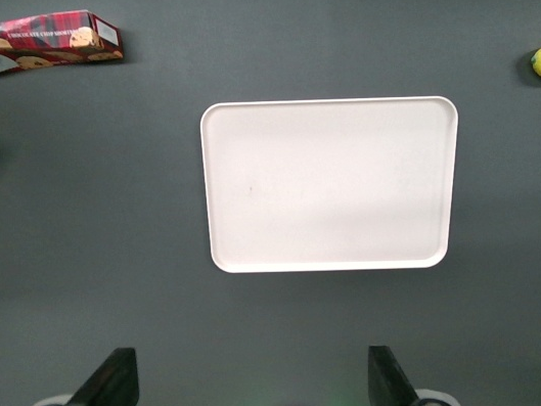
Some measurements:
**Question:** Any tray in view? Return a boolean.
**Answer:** true

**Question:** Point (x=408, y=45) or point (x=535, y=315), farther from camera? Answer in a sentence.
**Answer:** I'd go with point (x=535, y=315).

